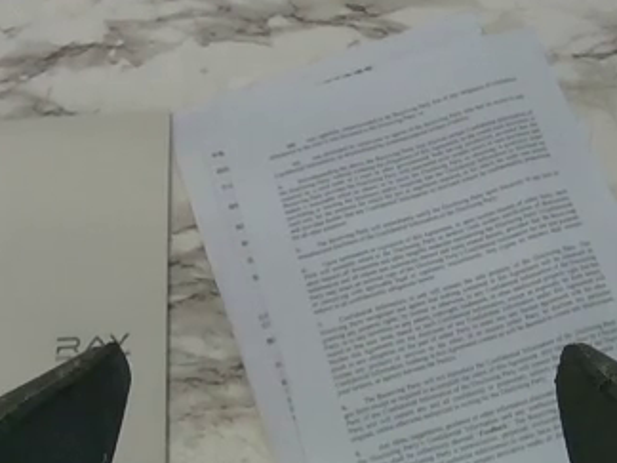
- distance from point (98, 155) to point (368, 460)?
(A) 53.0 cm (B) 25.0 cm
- (B)
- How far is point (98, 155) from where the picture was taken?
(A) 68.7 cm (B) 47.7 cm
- (B)
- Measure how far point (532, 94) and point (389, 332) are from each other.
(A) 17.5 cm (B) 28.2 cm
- (A)
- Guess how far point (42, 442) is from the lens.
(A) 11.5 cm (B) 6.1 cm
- (A)
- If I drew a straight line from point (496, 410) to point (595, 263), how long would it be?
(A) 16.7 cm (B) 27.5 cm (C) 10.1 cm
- (C)
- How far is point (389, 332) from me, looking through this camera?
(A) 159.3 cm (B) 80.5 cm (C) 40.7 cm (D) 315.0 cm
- (C)
